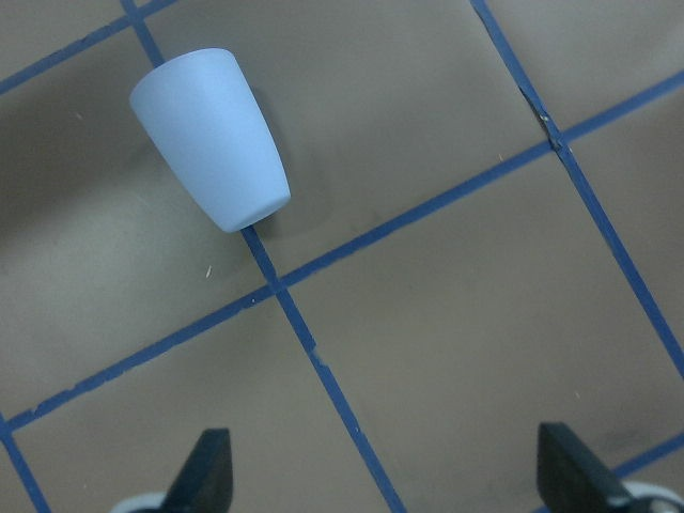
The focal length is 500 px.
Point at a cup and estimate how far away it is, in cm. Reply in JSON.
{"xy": [196, 107], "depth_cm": 30.7}
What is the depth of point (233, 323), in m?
0.375
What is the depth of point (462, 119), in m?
0.378
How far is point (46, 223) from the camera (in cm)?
38.1
